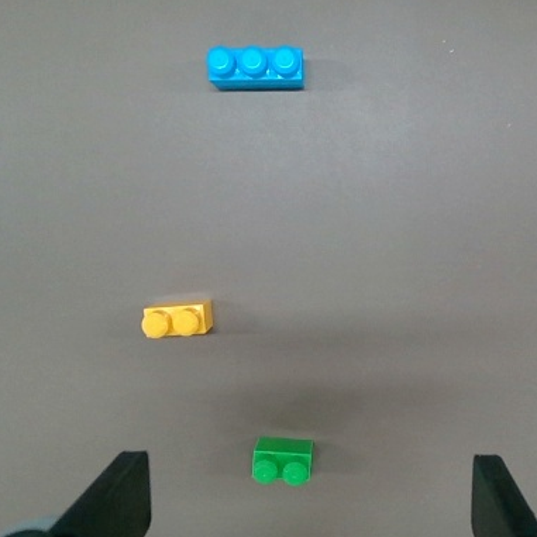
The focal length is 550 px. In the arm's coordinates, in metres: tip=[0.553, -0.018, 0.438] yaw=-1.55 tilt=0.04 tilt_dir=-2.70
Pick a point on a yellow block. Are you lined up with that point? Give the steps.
Yellow block: pixel (182, 317)
Spot straight below the gripper: (333, 266)
Offset right in the picture ≈ -0.154 m
Offset up in the picture ≈ -0.042 m
Picture right, in the arm's axes = (cos(yaw), sin(yaw)) = (cos(-1.55), sin(-1.55)) = (0.021, -1.000)
Picture up, in the arm's axes = (-sin(yaw), cos(yaw)) = (1.000, 0.021)
Move = offset right · picture right + offset up · picture up = -0.154 · (0.021, -1.000) + (-0.042) · (1.000, 0.021) = (-0.045, 0.153) m
Goal = tip + move = (0.553, -0.018) + (-0.045, 0.153) = (0.508, 0.135) m
Distance to move = √((-0.045)² + 0.153²) = 0.159 m
Lined up (within 0.02 m)? 0.159 ≥ 0.02, so no
